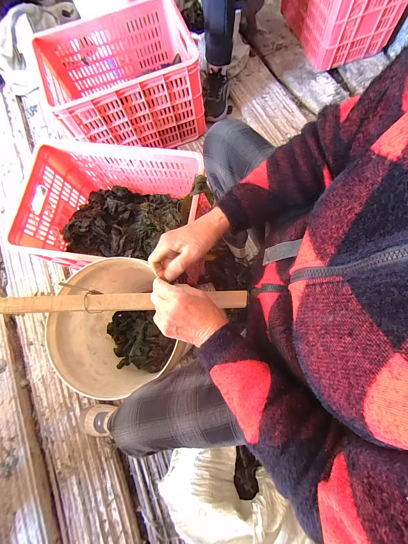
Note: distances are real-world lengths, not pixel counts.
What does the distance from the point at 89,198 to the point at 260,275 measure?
2.761ft

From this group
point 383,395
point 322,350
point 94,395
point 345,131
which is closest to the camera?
point 383,395

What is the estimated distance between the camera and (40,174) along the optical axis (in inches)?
29.45

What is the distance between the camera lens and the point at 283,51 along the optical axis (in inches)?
44.48

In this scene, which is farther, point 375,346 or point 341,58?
point 341,58

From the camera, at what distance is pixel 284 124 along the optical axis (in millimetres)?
1021

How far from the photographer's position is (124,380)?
1.895 feet

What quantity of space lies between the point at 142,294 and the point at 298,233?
30.1 cm

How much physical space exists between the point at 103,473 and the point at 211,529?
0.404 metres

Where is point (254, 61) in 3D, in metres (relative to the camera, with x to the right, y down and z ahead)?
(0.260, -1.026, 1.123)

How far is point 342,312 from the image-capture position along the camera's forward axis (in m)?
0.178

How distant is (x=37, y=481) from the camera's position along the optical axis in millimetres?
770

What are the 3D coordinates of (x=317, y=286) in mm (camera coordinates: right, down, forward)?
(111, 14, 209)

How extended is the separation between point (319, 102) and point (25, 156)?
137.5 centimetres

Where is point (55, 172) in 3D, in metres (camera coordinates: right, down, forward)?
(-0.478, -0.323, 0.794)

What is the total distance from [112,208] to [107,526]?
1.039 meters

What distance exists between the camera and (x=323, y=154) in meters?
0.320

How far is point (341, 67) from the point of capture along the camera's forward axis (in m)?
1.070

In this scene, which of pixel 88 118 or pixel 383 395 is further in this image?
pixel 88 118

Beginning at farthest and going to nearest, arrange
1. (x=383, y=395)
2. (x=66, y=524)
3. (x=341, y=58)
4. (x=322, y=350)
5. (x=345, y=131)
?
1. (x=341, y=58)
2. (x=66, y=524)
3. (x=345, y=131)
4. (x=322, y=350)
5. (x=383, y=395)

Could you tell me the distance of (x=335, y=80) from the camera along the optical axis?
1.061 m

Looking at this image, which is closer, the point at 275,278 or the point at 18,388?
the point at 275,278

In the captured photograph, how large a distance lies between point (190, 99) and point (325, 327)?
3.208 ft
